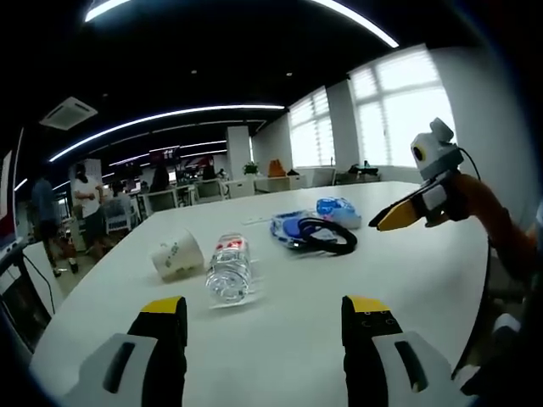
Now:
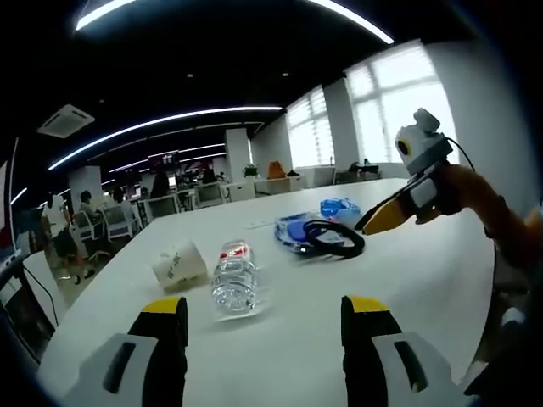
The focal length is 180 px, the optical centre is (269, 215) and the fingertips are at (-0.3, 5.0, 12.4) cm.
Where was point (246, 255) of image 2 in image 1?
[241, 247]
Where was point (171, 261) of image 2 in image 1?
[170, 251]
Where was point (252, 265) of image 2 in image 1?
[247, 258]
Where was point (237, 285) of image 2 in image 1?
[232, 273]
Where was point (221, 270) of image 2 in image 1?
[216, 260]
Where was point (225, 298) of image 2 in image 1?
[219, 285]
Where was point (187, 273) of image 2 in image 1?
[185, 263]
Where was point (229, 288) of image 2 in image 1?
[223, 276]
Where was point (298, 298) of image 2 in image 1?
[290, 289]
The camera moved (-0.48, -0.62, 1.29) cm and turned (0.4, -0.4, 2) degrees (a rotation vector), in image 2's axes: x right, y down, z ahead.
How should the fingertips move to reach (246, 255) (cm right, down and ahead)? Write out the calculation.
Same point in image 1: (241, 247)
Lens distortion: small
Corrected for the turn = (241, 247) rotated by (-0.4, 0.4, -2) degrees = (243, 249)
Shift in y = 249 - 255 = -6 px, too small to triangulate
Depth by eye ~ 24.8 cm
Right of the camera ~ -3.2 cm
Down from the camera ~ 5.7 cm
Offset = (right, down, depth) - fingertips = (-3.2, 5.7, 24.8) - (-0.3, 5.0, 12.4) = (-2.9, 0.7, 12.4) cm
Between the fingers? no
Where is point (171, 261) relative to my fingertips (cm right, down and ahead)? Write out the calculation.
Same point in image 1: (170, 251)
Lens distortion: too large to triangulate
Depth by eye ~ 24.8 cm
Right of the camera ~ -15.4 cm
Down from the camera ~ 7.3 cm
Offset = (right, down, depth) - fingertips = (-15.4, 7.3, 24.8) - (-0.3, 5.0, 12.4) = (-15.1, 2.3, 12.4) cm
Between the fingers? no
